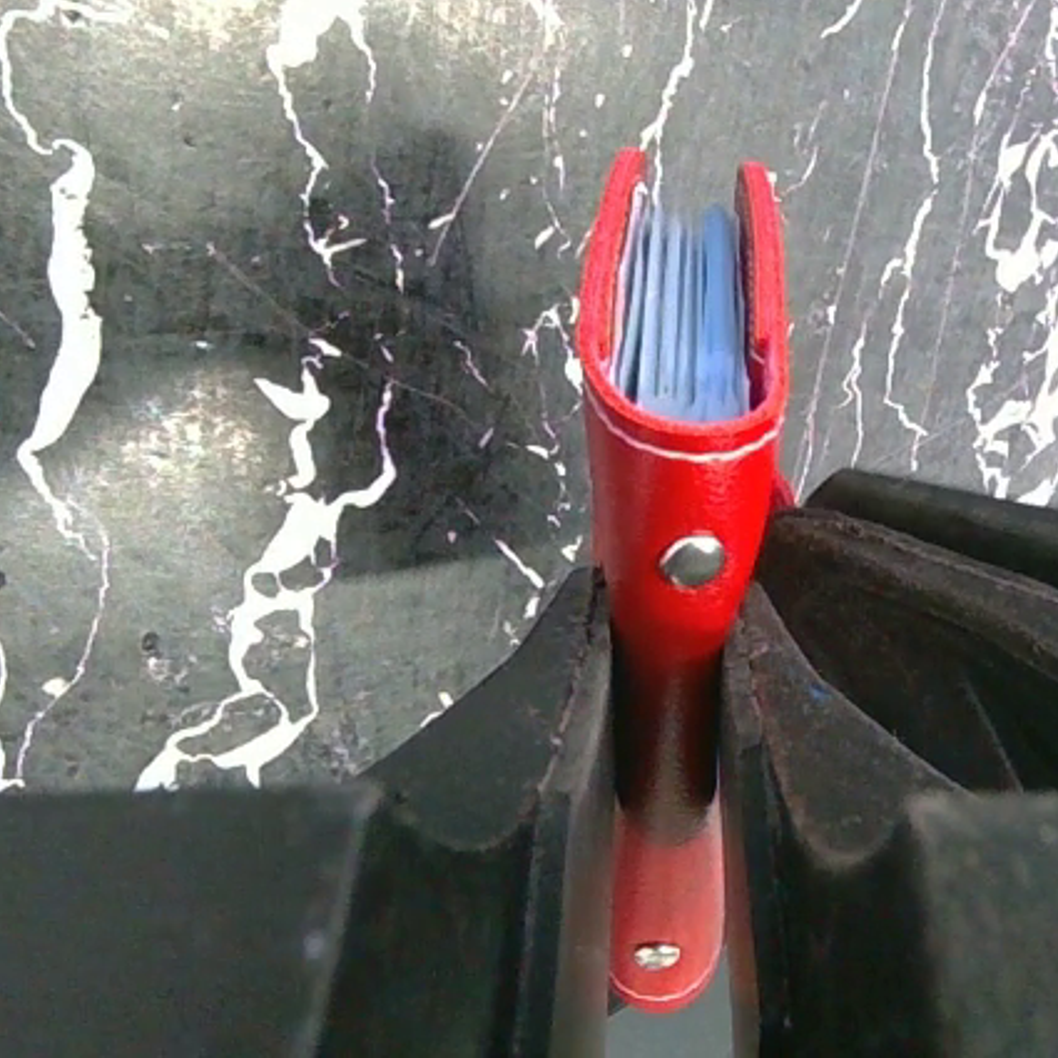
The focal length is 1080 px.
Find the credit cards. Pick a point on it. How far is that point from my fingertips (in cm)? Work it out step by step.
Where the fingertips would meet: pixel (667, 599), depth ≈ 14.9 cm
Credit cards: pixel (680, 324), depth ≈ 11.1 cm
Forward = object depth − fingertip depth = 11.1 − 14.9 = -3.8 cm
Right of the fingertips ≈ 0.2 cm
Down from the fingertips ≈ -3.3 cm
Straight-line distance = √(forward² + right² + down²) = √((-3.8)² + 0.2² + (-3.3)²) = 5.0 cm
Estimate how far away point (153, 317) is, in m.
0.174
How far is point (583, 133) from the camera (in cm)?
20.5
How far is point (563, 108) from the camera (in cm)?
20.1
